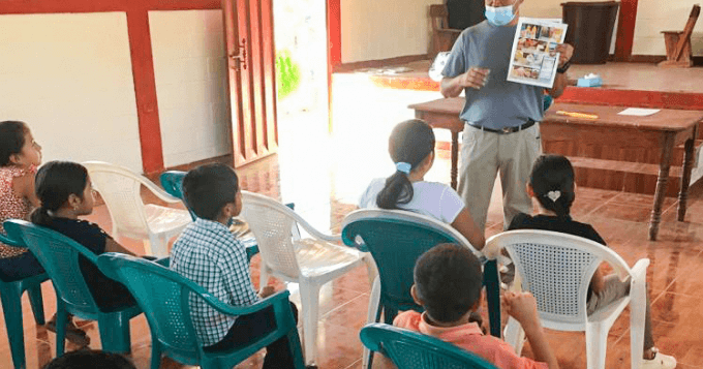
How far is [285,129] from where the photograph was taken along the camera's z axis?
7.87 m

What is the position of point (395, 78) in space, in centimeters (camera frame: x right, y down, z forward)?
(44, -106, 683)

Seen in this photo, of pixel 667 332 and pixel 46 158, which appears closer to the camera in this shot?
pixel 667 332

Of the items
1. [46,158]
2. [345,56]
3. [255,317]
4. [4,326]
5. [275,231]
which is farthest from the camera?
[345,56]

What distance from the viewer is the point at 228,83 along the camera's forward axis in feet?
19.3

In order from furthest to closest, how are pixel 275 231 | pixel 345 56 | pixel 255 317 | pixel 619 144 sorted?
pixel 345 56 > pixel 619 144 > pixel 275 231 > pixel 255 317

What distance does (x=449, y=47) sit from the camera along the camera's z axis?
8628 millimetres

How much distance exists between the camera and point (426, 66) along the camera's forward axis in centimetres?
797

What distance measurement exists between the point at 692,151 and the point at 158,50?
156 inches

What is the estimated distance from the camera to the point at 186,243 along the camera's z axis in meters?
2.03

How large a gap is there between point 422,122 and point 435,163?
383 cm

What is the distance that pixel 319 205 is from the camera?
4.91 meters

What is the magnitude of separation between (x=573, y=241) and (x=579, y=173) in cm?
336

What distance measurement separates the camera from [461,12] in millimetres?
8609

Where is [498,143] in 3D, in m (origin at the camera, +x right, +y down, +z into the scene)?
(0.68, -0.19, 3.17)

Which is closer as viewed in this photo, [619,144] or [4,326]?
[4,326]

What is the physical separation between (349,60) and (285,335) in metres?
5.48

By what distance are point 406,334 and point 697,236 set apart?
130 inches

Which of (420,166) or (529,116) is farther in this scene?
(529,116)

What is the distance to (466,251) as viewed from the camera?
1.53 metres

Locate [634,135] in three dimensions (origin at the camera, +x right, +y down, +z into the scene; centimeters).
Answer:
(159, -27, 390)

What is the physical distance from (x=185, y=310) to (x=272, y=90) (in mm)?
4704

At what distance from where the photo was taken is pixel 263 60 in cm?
621
